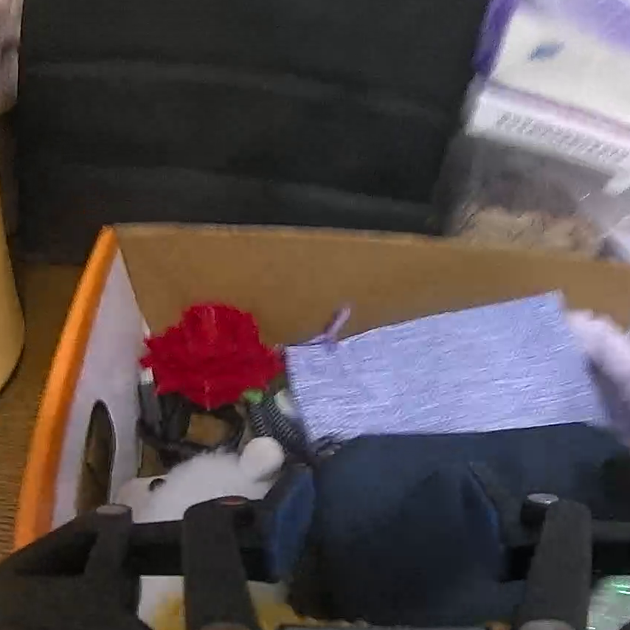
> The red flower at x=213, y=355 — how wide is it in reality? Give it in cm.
5.2 centimetres
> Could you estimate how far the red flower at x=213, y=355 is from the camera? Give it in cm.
22.3 centimetres
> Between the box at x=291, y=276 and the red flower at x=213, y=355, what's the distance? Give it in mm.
58 millimetres
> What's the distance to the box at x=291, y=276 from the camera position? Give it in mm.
259 millimetres
